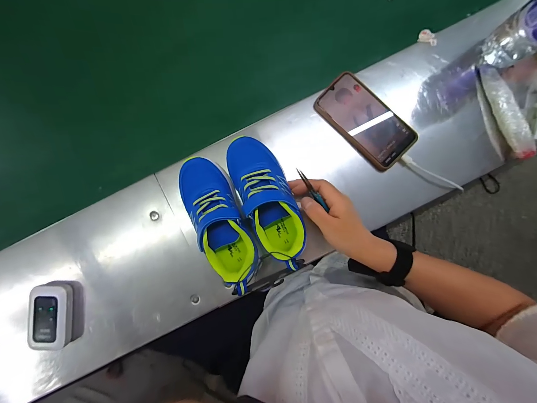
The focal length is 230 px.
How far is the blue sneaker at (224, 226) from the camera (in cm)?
33.8
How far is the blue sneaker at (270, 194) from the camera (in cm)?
32.7
